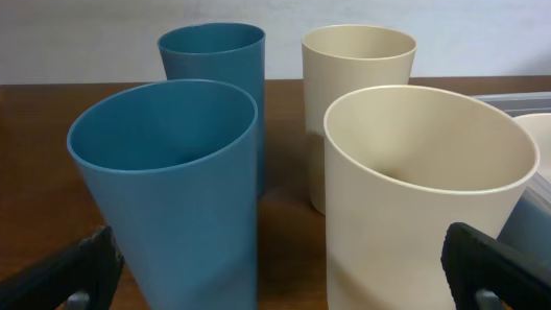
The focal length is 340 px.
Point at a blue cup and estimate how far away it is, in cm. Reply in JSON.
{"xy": [162, 142], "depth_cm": 20.9}
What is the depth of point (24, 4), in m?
0.569
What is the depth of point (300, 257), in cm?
29.1
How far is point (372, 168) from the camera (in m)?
0.212
